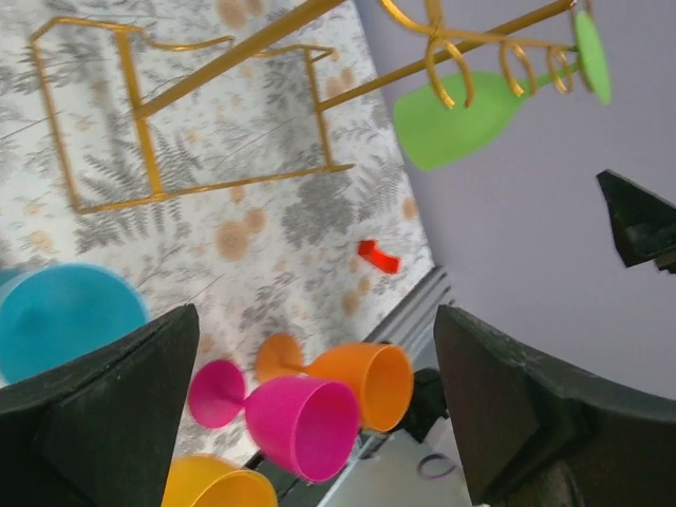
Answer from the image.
1. Distance from point (x=368, y=314) to point (x=532, y=344) in mm? A rough figure will do.
341
2. How far does the camera sit from point (x=82, y=443) in mm? A rough figure will do.
76
3. please estimate depth for point (x=82, y=423)
(Unit: mm) A rough figure will do.
76
4. Find the distance between point (x=109, y=209) and the camera. (Unit: mm) A rough figure will do.
415
5. How far is point (x=368, y=314) from me, looking through this camera in mm? A rough figure will do.
695
6. How far from the camera would you say point (x=657, y=389) is in mm? A rough figure will do.
724
7. Looking at this photo, what's the depth of point (x=327, y=58) in mm? A rough figure will do.
646
8. Based on this photo, what's the distance between point (x=109, y=209) and point (x=327, y=58) in mm? A rough figure will do.
385
